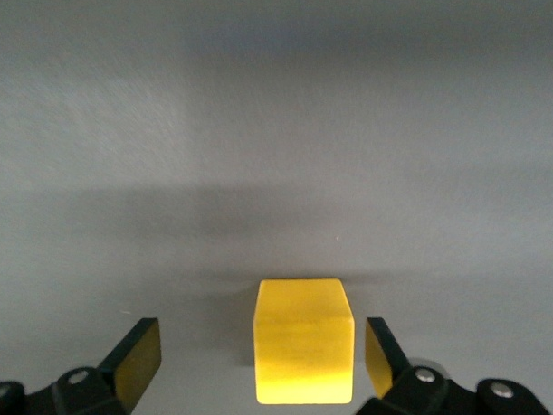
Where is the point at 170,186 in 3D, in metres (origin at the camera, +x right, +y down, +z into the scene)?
(-0.063, -0.012, 0.208)

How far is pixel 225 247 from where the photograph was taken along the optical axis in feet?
0.70

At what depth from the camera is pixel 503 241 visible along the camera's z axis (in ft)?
0.69

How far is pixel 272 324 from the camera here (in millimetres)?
170

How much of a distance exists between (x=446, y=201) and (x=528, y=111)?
6.7cm

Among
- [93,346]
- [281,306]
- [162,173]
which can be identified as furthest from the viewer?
[93,346]

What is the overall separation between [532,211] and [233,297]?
189 millimetres

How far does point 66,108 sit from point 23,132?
0.098ft

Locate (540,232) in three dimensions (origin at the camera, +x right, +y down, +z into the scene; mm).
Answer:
(161, 15, 210)

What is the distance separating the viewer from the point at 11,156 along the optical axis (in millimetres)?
206

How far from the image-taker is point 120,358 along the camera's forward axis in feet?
0.39

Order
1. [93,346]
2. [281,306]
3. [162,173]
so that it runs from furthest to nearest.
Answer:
[93,346], [162,173], [281,306]

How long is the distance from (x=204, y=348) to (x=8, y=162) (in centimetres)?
16.5

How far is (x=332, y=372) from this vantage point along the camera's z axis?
0.17 metres

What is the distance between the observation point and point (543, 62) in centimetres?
19.2

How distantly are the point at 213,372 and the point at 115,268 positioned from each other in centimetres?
9.3

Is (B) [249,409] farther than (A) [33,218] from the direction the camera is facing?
Yes

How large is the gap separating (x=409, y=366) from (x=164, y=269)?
0.506 ft

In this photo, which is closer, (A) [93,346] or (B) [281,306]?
(B) [281,306]

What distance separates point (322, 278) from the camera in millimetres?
217

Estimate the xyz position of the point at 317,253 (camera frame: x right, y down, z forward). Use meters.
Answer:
(0.025, 0.028, 0.214)

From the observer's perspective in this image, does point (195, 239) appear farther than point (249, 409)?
No

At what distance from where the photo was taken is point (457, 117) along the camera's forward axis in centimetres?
19.8
